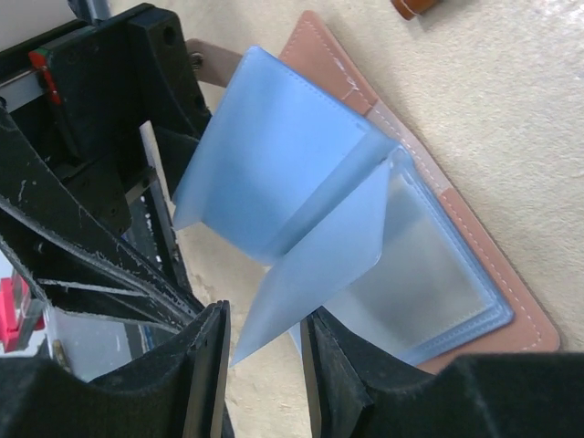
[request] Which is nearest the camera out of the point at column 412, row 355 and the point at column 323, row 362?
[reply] the point at column 323, row 362
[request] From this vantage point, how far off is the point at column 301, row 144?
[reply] roughly 15.5 cm
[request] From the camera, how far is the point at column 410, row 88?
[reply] roughly 15.2 cm
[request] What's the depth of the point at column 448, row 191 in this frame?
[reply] roughly 14.3 cm
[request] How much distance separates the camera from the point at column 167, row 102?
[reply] roughly 17.7 cm
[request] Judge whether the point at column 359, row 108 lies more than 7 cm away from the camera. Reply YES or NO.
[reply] YES
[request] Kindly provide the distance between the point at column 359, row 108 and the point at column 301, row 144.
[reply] roughly 3.4 cm
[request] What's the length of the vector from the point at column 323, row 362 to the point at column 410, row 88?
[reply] roughly 10.6 cm
